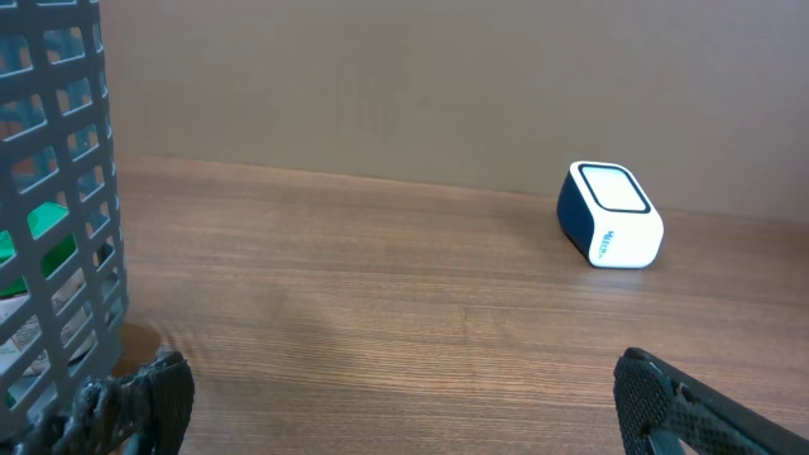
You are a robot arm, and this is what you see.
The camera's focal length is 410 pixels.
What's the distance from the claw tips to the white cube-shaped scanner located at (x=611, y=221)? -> Close to 43.0 centimetres.
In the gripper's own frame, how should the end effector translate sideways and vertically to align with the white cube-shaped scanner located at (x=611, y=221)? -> Go 22.9 centimetres to the right and 12.2 centimetres down.
